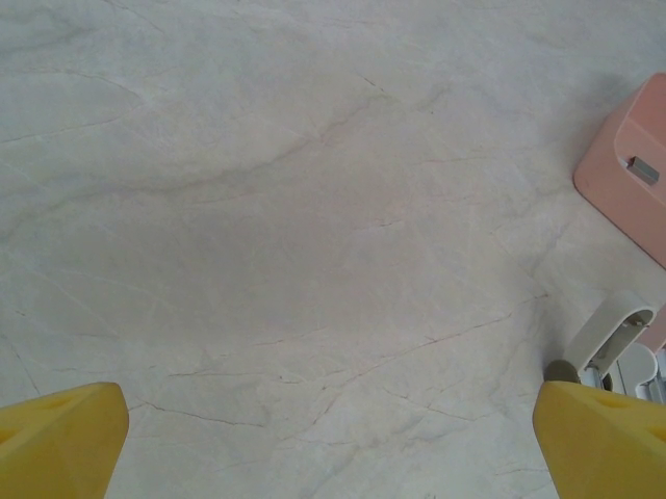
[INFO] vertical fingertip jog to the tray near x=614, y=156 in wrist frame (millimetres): 6 up
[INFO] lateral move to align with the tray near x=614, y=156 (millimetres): 206 to the right
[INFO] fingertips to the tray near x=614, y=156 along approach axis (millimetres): 222
